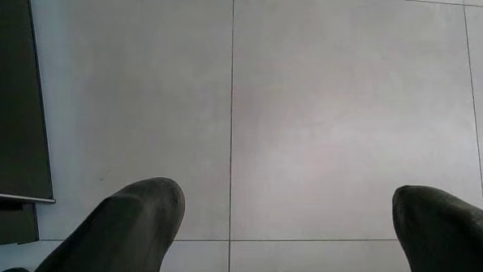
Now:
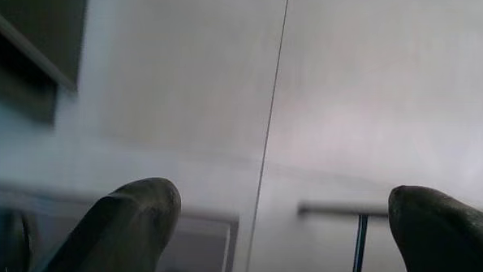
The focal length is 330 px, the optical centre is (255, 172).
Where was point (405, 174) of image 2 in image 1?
[378, 222]
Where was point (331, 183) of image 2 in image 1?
[303, 243]
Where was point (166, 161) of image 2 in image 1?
hidden
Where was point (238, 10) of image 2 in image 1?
[182, 81]
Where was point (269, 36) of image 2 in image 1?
[219, 103]
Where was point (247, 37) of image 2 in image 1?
[195, 108]
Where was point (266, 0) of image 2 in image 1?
[210, 65]
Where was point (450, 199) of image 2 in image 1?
on the gripper
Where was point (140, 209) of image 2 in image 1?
on the gripper
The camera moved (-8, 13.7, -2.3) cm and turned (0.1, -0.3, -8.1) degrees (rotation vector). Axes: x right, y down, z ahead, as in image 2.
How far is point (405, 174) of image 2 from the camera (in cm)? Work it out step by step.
Same point in image 1: (378, 222)
Lens distortion: small
With the camera's turn undone = (378, 222) rotated by (-0.1, 0.3, 8.1) degrees = (372, 240)
Disparity in y = 240 - 174 = 66 px
Pixels from centre = 240 - 172 = 68 px
Depth = (focal length * move down - pixels from centre * move ahead) / disparity = (330 * 13.7 - 68 * (-2.3)) / 66 = (4521 - (-156.4)) / 66 = 4677.4 / 66 = 70.9 cm
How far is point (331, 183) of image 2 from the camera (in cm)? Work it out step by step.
Same point in image 1: (303, 243)
Lens distortion: small
With the camera's turn undone = (303, 243) rotated by (-0.1, 0.3, 8.1) degrees = (294, 250)
Disparity in y = 250 - 183 = 67 px
Pixels from centre = 250 - 172 = 78 px
Depth = (focal length * move down - pixels from centre * move ahead) / disparity = (330 * 13.7 - 78 * (-2.3)) / 67 = (4521 - (-179.4)) / 67 = 4700.4 / 67 = 70.2 cm
